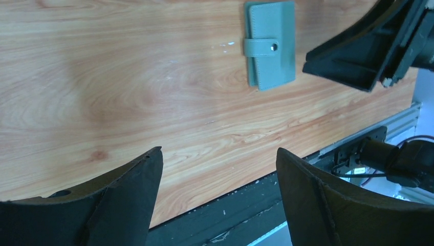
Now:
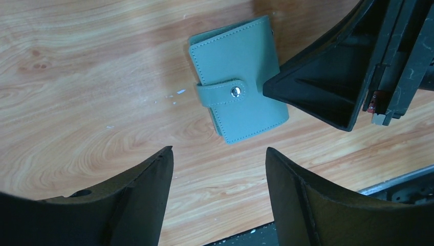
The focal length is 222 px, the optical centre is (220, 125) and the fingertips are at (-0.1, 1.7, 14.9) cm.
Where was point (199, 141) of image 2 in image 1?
[235, 89]
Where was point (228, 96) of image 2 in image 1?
[269, 49]
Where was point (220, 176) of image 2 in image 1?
[243, 124]
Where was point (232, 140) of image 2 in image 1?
[263, 87]
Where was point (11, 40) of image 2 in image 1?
out of view
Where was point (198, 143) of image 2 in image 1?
[234, 90]
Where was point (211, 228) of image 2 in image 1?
[228, 177]
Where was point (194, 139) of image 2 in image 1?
[232, 87]
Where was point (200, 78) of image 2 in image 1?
[252, 32]
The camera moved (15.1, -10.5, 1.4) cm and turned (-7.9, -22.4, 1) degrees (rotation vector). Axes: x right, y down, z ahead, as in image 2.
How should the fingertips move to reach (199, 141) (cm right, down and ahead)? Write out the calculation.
Match in image 1: (235, 89)
Lens distortion: small
Corrected for the turn = (235, 89) rotated by (7.9, 22.4, -1) degrees = (331, 49)
Disparity in x = 331 − 199 = 132 px
Pixels from centre = 331 − 220 = 111 px
Depth = (focal length × move right − pixels from centre × move ahead) / disparity = (222 × 15.1 − 111 × 1.4) / 132 = (3352.2 − 155.4) / 132 = 3196.8 / 132 = 24.2 cm
Right of the camera = (x − centre x) × depth / focal length = (199 − 220) × 24.2 / 222 = -2.3 cm
Down from the camera = (y − centre y) × depth / focal length = (141 − 125) × 24.2 / 222 = 1.7 cm
Offset = (right, down, depth) − fingertips = (-2.3, 1.7, 24.2) − (-0.1, 1.7, 14.9) = (-2.2, 0.0, 9.3) cm
Between the fingers? no
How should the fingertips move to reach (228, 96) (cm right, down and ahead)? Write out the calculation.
Match in image 1: (269, 49)
Lens distortion: small
Corrected for the turn = (269, 49) rotated by (7.9, 22.4, -1) degrees = (380, -9)
Disparity in x = 380 − 228 = 152 px
Pixels from centre = 380 − 220 = 160 px
Depth = (focal length × move right − pixels from centre × move ahead) / disparity = (222 × 15.1 − 160 × 1.4) / 152 = (3352.2 − 224) / 152 = 3128.2 / 152 = 20.6 cm
Right of the camera = (x − centre x) × depth / focal length = (228 − 220) × 20.6 / 222 = 0.7 cm
Down from the camera = (y − centre y) × depth / focal length = (96 − 125) × 20.6 / 222 = -2.7 cm
Offset = (right, down, depth) − fingertips = (0.7, -2.7, 20.6) − (-0.1, 1.7, 14.9) = (0.8, -4.4, 5.7) cm
Between the fingers? no
